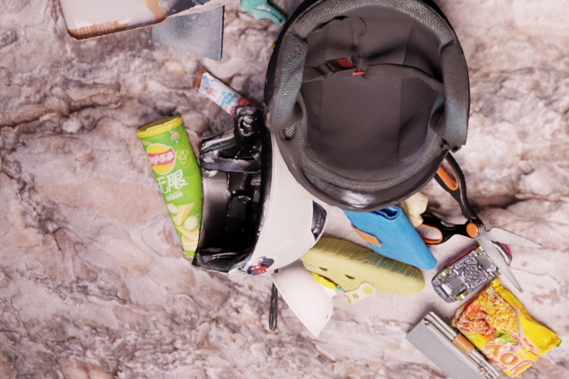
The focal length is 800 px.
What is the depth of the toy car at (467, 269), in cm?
109.1
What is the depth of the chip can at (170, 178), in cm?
124.1
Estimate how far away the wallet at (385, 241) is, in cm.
108.2
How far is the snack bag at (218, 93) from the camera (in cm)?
116.7
